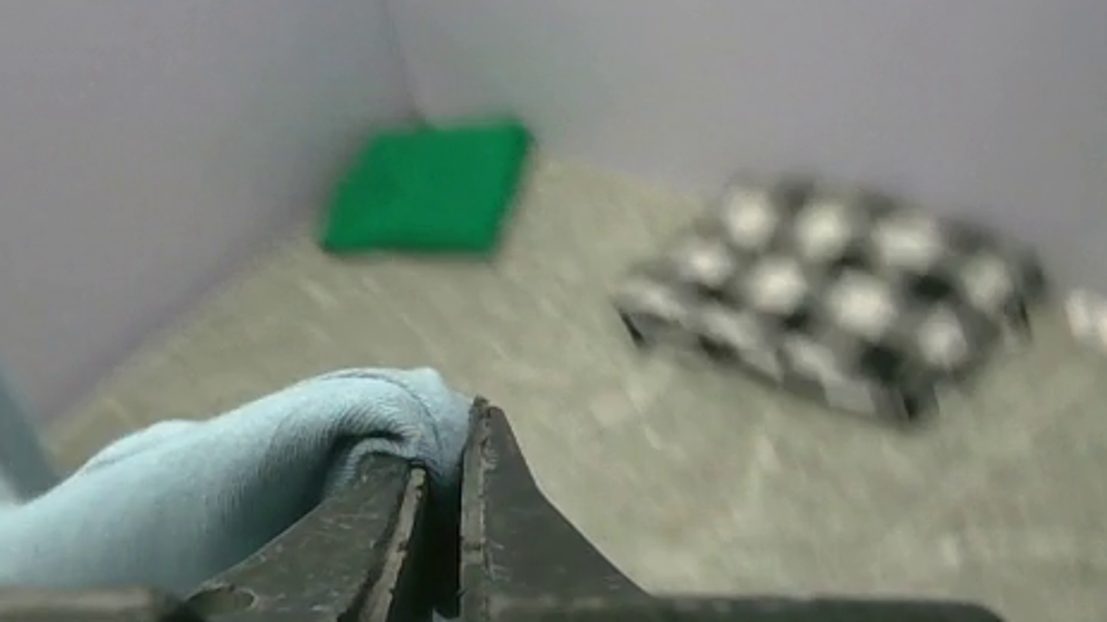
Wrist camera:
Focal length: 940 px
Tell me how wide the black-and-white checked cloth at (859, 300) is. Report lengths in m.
0.286 meters
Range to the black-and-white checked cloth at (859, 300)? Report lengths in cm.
78.1 centimeters
